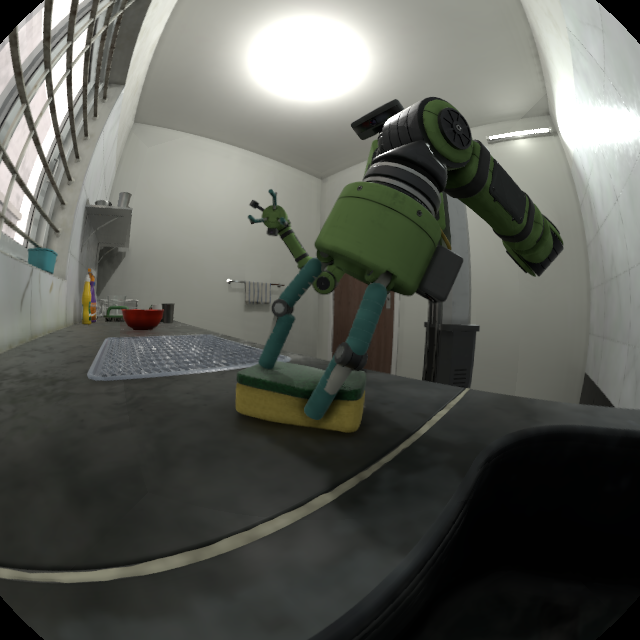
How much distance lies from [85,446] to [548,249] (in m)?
0.504

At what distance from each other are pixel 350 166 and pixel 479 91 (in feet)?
5.697

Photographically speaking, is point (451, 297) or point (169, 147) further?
point (169, 147)

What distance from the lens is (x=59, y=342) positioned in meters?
0.361

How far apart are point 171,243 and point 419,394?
2236 mm

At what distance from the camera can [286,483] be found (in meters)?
0.103

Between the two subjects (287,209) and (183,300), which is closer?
(183,300)

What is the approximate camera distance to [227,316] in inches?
89.32

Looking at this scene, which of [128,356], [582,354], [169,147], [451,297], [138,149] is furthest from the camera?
[169,147]

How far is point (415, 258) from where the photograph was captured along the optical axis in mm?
149

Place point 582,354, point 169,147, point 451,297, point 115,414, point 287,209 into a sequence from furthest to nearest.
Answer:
point 287,209 → point 169,147 → point 582,354 → point 451,297 → point 115,414

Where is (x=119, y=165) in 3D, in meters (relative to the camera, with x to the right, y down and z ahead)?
(-1.702, -1.312, 1.399)

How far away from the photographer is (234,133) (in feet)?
6.243

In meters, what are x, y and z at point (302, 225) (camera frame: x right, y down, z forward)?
(-0.203, -1.096, 2.813)

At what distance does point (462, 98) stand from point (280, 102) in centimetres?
146.2

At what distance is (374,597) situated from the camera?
41 mm

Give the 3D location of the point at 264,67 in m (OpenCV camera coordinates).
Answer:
(-0.386, -1.756, 1.117)

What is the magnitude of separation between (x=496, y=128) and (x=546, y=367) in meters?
1.990

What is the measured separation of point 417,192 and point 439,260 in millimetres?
49

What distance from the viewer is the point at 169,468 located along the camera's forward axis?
9.9 cm

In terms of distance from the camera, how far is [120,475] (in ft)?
0.266

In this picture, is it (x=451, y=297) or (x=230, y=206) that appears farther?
(x=230, y=206)

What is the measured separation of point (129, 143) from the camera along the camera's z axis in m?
1.406
